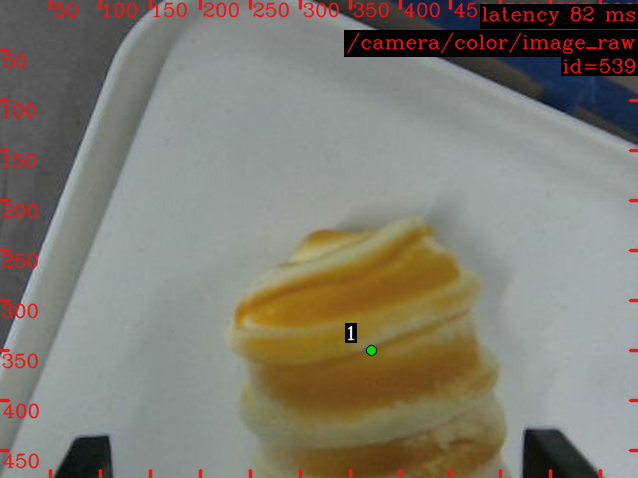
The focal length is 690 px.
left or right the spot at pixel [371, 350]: right
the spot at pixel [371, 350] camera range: 0.16 m
